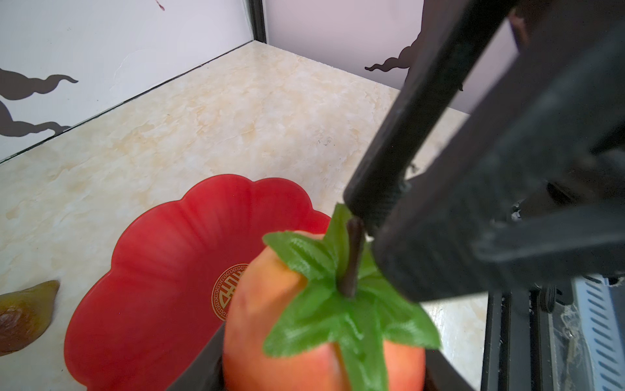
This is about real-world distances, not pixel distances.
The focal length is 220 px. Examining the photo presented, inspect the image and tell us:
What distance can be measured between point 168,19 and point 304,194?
0.549 m

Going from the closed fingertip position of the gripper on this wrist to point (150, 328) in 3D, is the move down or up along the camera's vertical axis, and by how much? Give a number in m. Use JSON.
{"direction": "down", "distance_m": 0.080}

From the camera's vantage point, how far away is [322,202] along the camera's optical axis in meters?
0.335

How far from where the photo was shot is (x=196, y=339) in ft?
0.736

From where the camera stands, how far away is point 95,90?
0.442 metres

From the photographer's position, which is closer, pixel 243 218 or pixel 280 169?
pixel 243 218

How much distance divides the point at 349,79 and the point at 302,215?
42.2 cm

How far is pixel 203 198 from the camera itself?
27.8 cm

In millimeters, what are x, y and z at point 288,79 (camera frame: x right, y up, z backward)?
(-68, 255, -550)

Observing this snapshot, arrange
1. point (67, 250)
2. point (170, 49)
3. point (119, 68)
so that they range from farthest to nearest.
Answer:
point (170, 49)
point (119, 68)
point (67, 250)

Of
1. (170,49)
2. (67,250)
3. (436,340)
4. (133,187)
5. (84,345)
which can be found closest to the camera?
(436,340)

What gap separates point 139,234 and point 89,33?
1.410ft

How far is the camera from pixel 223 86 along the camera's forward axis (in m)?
0.513

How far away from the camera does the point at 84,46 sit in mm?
411

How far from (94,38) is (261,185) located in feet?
1.510

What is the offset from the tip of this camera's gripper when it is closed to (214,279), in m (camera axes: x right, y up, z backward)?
(-0.120, -0.052, -0.165)

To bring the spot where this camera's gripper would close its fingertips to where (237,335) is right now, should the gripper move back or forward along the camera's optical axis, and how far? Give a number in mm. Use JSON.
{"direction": "back", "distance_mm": 39}

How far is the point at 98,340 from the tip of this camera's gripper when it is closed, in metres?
0.221

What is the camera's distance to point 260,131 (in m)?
0.426

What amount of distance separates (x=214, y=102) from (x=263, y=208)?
0.306 metres

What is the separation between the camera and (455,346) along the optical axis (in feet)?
0.772

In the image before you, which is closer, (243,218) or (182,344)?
(182,344)

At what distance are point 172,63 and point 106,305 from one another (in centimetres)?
54.5

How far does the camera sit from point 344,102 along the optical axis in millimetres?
500

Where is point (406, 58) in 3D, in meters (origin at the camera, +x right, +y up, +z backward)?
(0.230, 0.304, -0.553)

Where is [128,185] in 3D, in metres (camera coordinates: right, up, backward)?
(-0.287, 0.003, -0.334)

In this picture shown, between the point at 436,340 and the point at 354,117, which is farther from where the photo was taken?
the point at 354,117
